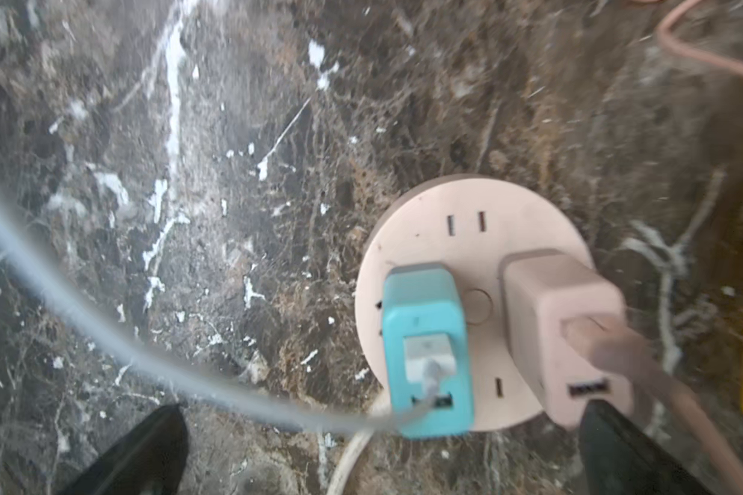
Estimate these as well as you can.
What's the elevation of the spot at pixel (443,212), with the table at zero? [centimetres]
2.9 centimeters.
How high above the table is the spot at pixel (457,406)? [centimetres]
7.4 centimeters.
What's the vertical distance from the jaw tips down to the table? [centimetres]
10.2 centimeters.
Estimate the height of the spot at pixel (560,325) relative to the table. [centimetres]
7.6 centimeters.
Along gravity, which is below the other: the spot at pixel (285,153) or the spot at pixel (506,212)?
The spot at pixel (285,153).
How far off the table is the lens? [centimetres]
19.2 centimeters.
